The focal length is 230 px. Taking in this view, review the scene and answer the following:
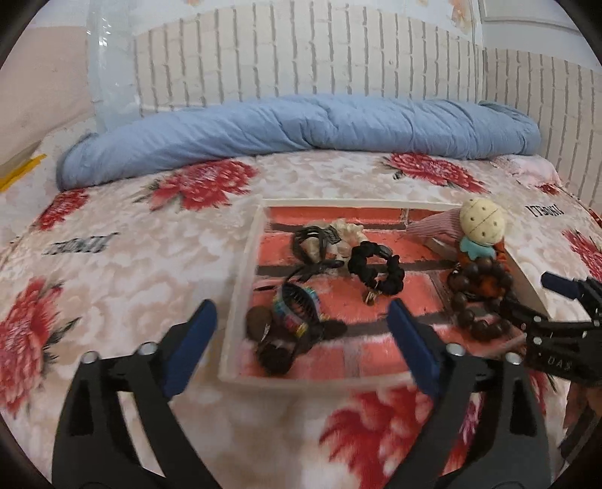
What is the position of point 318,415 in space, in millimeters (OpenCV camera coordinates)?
(13, 126, 131)

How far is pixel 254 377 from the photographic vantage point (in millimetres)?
157

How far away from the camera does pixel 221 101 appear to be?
0.846 meters

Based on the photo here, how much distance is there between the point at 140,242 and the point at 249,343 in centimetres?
25.0

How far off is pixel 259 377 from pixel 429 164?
0.641m

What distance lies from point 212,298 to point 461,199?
0.457 metres

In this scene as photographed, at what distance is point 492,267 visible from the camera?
190 mm

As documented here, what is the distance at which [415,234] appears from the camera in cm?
27.9

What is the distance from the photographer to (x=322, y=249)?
25.1 centimetres

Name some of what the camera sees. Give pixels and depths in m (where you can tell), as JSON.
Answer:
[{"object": "black scrunchie", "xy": [376, 269]}, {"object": "dark hair clip", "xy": [297, 312], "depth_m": 0.182}]

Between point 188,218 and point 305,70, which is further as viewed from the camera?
point 305,70

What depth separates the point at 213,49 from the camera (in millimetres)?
688

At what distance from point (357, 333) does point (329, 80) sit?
1.023m

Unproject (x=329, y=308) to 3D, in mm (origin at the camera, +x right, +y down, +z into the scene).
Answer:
(26, 65, 211)

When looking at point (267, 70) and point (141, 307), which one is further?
point (267, 70)

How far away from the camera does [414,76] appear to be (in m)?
0.831

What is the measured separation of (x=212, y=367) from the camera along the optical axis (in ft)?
0.525

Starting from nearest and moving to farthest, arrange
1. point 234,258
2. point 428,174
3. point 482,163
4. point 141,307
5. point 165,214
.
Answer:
point 141,307 → point 234,258 → point 165,214 → point 428,174 → point 482,163
